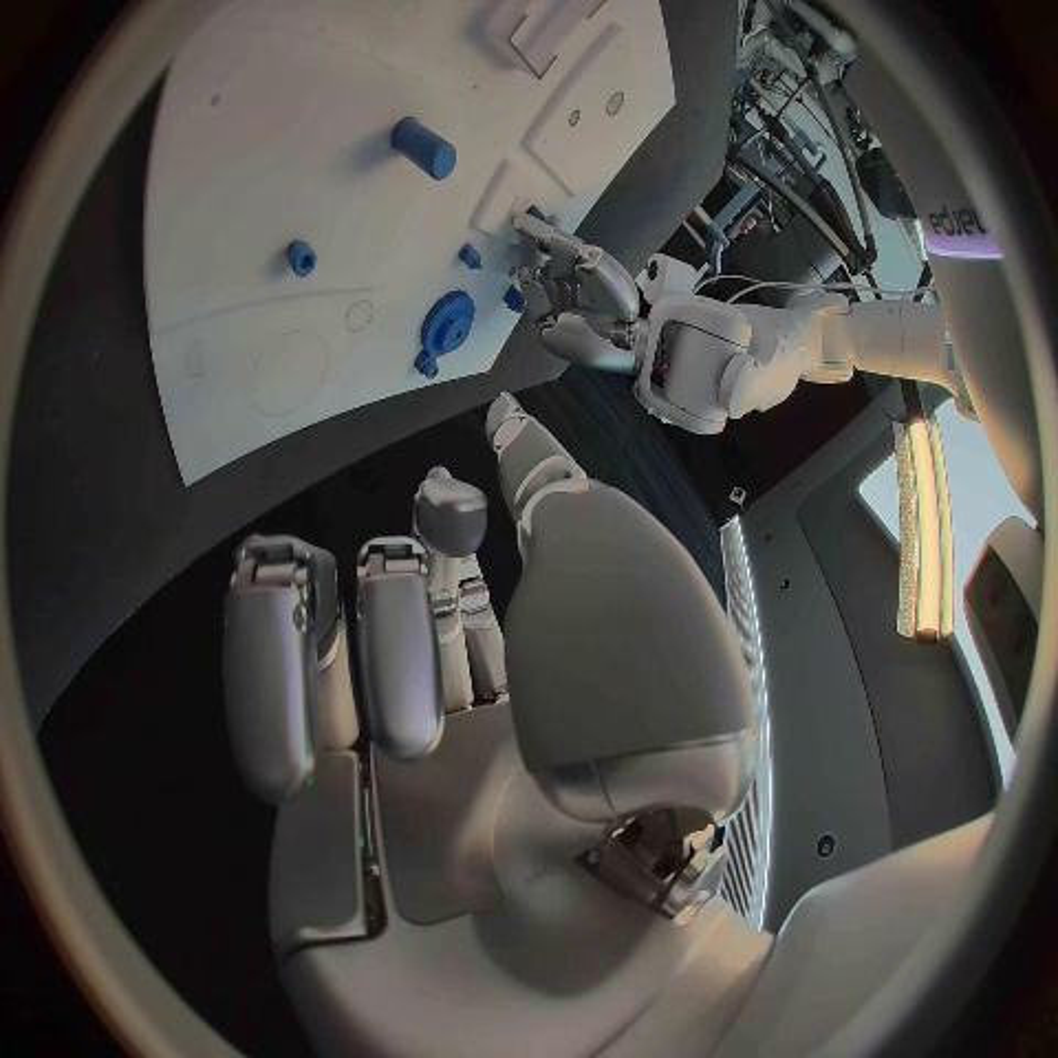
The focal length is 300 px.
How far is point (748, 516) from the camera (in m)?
1.94
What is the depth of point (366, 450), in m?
0.32
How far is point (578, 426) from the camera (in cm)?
148.7
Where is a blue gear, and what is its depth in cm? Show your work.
Pixel: (450, 320)
Endpoints: (418, 369), (468, 294)
Apparent size = sqrt((468 - 418)^2 + (369 - 294)^2) = 90 px
Actual size: about 7.7 cm
Depth = focal length * actual size / apparent size = 300 * 7.7 / 90 = 25.7 cm
